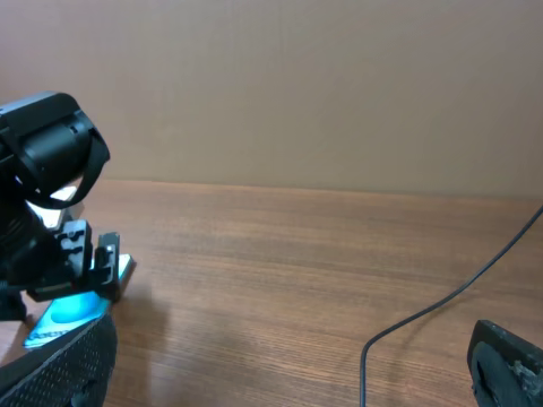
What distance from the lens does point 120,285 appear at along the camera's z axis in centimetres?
44.2

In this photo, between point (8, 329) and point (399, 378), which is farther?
point (8, 329)

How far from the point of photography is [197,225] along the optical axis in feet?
1.848

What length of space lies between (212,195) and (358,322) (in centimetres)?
39.1

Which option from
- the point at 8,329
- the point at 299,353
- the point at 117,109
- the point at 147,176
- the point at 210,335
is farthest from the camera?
the point at 147,176

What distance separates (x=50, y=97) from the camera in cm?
28.0

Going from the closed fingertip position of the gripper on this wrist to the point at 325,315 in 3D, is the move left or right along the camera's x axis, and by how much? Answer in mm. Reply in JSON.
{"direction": "right", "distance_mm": 48}

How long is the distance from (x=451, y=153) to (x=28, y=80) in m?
0.804

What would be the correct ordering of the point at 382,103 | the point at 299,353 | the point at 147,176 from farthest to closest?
the point at 147,176, the point at 382,103, the point at 299,353

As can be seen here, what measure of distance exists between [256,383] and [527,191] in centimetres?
49.6

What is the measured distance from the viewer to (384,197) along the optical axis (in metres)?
0.587

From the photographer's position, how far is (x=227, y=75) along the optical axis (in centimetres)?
61.0

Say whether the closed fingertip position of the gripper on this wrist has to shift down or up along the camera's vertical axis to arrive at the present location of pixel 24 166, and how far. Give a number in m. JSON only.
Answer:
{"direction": "up", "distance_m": 0.061}

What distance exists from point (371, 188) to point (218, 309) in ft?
1.150

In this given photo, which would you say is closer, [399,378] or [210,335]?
[399,378]

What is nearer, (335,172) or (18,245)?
(18,245)

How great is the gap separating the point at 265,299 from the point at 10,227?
0.765 ft

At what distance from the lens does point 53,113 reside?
0.282 metres

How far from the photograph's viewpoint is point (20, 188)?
0.925 ft

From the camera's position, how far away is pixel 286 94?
0.592 m

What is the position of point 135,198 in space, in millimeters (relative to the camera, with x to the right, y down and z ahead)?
(-248, -9, 687)

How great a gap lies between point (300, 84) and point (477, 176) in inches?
12.33

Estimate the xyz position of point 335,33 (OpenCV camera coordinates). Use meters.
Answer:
(0.094, -0.248, 0.527)

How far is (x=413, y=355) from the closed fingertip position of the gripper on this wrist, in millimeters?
258

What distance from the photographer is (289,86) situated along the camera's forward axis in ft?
1.918

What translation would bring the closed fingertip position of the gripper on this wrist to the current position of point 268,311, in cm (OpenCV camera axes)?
(-0.8, 7.5, 27.9)

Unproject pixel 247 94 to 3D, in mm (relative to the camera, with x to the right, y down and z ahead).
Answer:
(-39, -182, 614)
